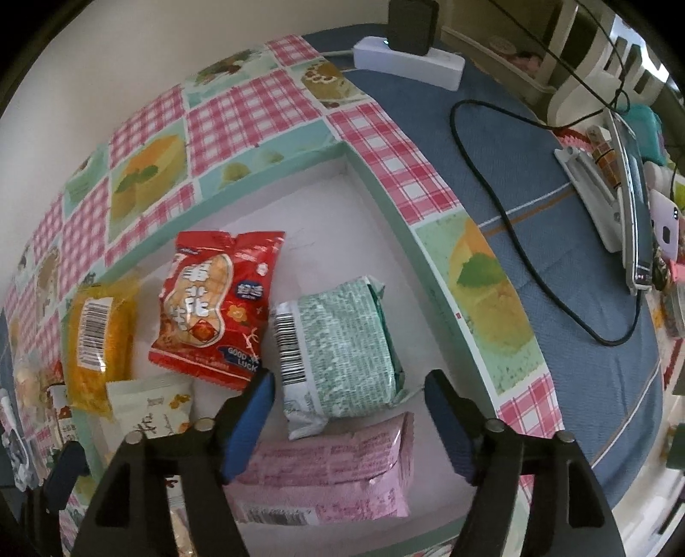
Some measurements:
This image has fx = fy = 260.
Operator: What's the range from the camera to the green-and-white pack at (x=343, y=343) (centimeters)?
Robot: Estimated at 11.2 cm.
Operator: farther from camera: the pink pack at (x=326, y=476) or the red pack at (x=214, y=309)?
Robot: The more distant is the red pack.
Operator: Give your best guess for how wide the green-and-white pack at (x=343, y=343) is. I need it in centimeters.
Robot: 5.1 cm
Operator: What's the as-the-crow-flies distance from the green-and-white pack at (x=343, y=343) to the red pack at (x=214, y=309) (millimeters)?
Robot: 62 mm
